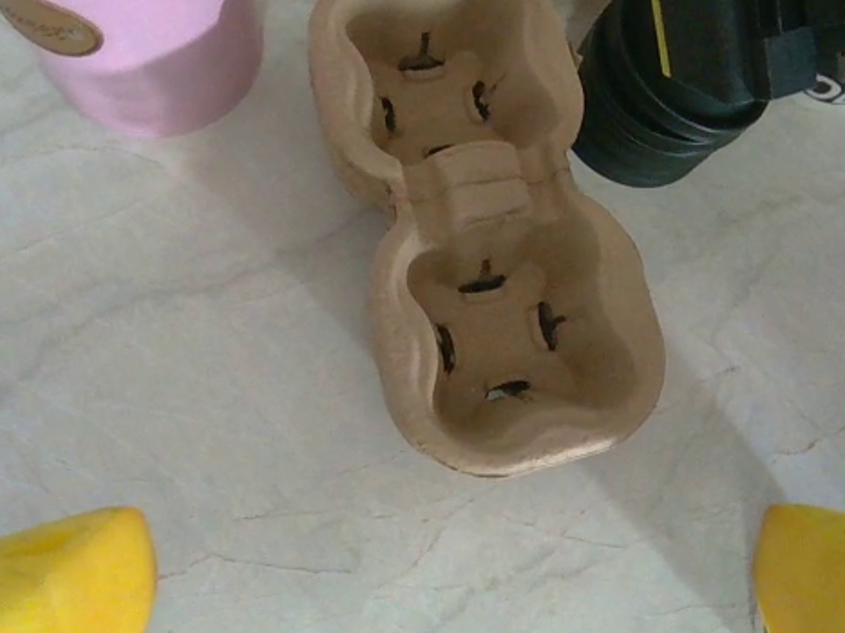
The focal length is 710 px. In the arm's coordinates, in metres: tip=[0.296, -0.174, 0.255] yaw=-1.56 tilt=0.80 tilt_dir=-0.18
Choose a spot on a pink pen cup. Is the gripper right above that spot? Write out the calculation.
Pink pen cup: pixel (132, 4)
Spot straight below the gripper: (351, 529)
Gap right in the picture ≈ -0.092 m
Gap up in the picture ≈ 0.183 m
Picture right, in the arm's axes = (cos(yaw), sin(yaw)) = (cos(-1.56), sin(-1.56)) = (0.011, -1.000)
Picture up, in the arm's axes = (-sin(yaw), cos(yaw)) = (1.000, 0.011)
Move = gap right × picture right + gap up × picture up = -0.092 × (0.011, -1.000) + 0.183 × (1.000, 0.011) = (0.182, 0.094) m
Goal = tip + move = (0.296, -0.174) + (0.182, 0.094) = (0.478, -0.080) m
Length of the move = √(0.182² + 0.094²) = 0.205 m
Lined up (within 0.02 m)? 0.205 ≥ 0.02, so no
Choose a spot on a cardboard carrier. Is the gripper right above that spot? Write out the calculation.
Cardboard carrier: pixel (476, 185)
Spot straight below the gripper: (351, 529)
Gap right in the picture ≈ 0.039 m
Gap up in the picture ≈ 0.128 m
Picture right, in the arm's axes = (cos(yaw), sin(yaw)) = (cos(-1.56), sin(-1.56)) = (0.011, -1.000)
Picture up, in the arm's axes = (-sin(yaw), cos(yaw)) = (1.000, 0.011)
Move = gap right × picture right + gap up × picture up = 0.039 × (0.011, -1.000) + 0.128 × (1.000, 0.011) = (0.128, -0.038) m
Goal = tip + move = (0.296, -0.174) + (0.128, -0.038) = (0.424, -0.212) m
Length of the move = √(0.128² + (-0.038)²) = 0.134 m
Lined up (within 0.02 m)? 0.134 ≥ 0.02, so no
